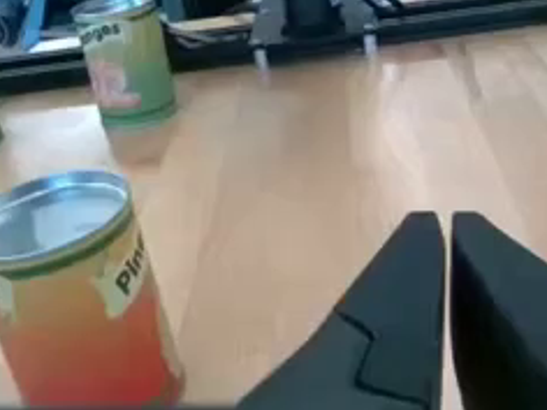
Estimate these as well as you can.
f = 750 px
**I'm trying to figure out if point (130, 26) or point (114, 191) is closer to the camera. Which?**
point (114, 191)

**depth of point (75, 269)
I need it in meters. Digits only.**
0.297

**What's the range from the camera to point (511, 404)? I need it in meters. Digits only.**
0.075

**Point (75, 86) — depth? I need it in meters. Digits only.**
0.784

**Is point (353, 96) in excess of 1 m from the lens?**
nope

**What's the straight distance from point (418, 297) over to point (353, 96)? I need it in meters. Digits only.**
0.565

**How far away does point (418, 297) sit from the point where this was shot? I need it in meters. Digits only.**
0.077

